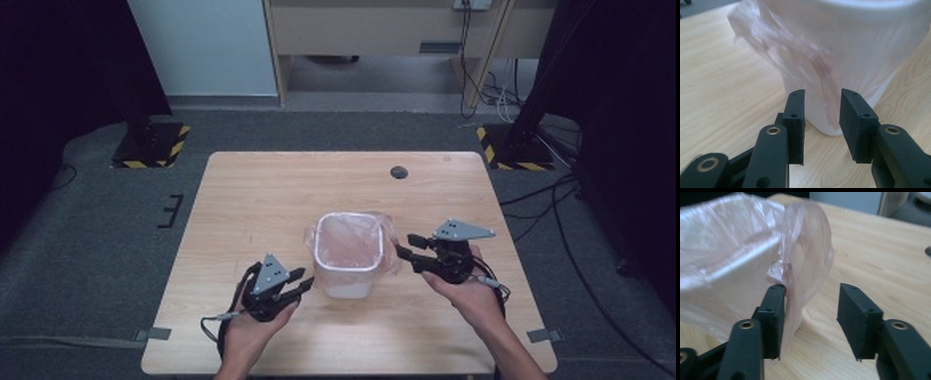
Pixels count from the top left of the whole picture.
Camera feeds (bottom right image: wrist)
How far away does point (870, 349) sit from the point where this was shot? 7.5 centimetres
how far away is point (726, 211) from the camera in this shot 17.3 centimetres
Of point (858, 260) and point (841, 371), which sits deeper in the scene? point (858, 260)
Tell me if point (929, 285) is beyond 10 centimetres from the camera. Yes or no? yes
Please tell me the depth of point (812, 362) as seen from the camera. 21.2 centimetres
camera to point (732, 363) distance pls 4.9 centimetres
Can you estimate how far point (870, 349) is from point (812, 362)? 15.5 centimetres
